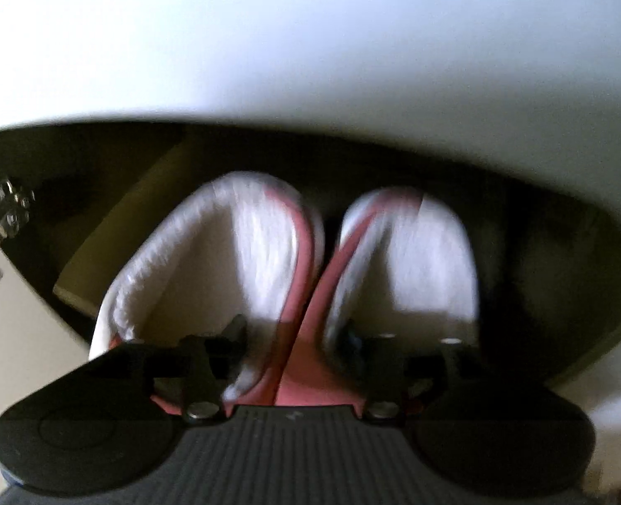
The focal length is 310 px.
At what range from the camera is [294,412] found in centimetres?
5.8

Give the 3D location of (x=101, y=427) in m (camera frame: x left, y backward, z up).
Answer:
(0.040, -0.044, -0.035)

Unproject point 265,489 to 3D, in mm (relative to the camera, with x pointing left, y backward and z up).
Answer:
(7, -38, -37)

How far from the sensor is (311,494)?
3.7 centimetres

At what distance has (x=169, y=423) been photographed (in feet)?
0.16

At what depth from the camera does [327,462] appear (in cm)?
4.4

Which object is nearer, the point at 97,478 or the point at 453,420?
the point at 97,478

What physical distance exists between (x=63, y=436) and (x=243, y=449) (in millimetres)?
36

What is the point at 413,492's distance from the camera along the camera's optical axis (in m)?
0.04

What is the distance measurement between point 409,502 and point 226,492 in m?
0.03

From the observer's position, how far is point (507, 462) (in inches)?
1.46

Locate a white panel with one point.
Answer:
(302,53)

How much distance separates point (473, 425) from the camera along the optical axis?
4.9cm

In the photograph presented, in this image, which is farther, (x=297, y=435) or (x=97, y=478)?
(x=297, y=435)

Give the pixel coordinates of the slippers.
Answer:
[302, 294]

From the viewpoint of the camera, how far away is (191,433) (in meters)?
0.05
